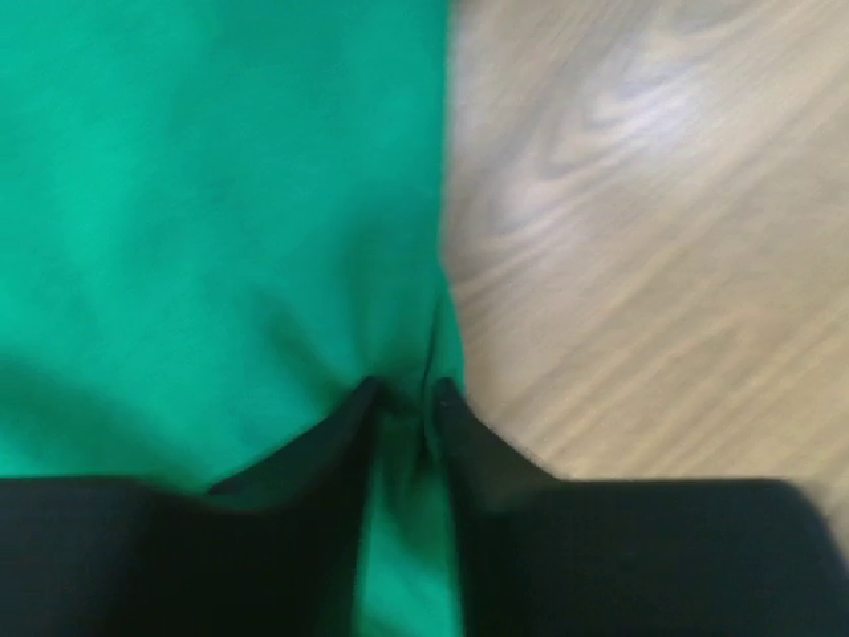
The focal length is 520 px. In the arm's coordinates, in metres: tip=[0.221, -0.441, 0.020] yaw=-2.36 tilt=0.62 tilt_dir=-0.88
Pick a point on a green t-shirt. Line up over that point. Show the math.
Green t-shirt: at (222, 169)
Where the gripper would land: (408, 382)
Offset right in the image ≈ -0.045 m
Offset up in the image ≈ 0.059 m
Image right, in the arm's axes = (cos(yaw), sin(yaw)) = (cos(-2.36), sin(-2.36)) = (-0.710, -0.704)
Image up, in the arm's axes = (-sin(yaw), cos(yaw)) = (0.704, -0.710)
Move = offset right × image right + offset up × image up = -0.045 × (-0.710, -0.704) + 0.059 × (0.704, -0.710) = (0.073, -0.010) m
New position = tip + move = (0.221, -0.441) + (0.073, -0.010) = (0.294, -0.451) m
Distance to move = √(0.073² + (-0.010)²) = 0.074 m
Lined up to begin with (within 0.02 m)? 0.074 ≥ 0.02, so no
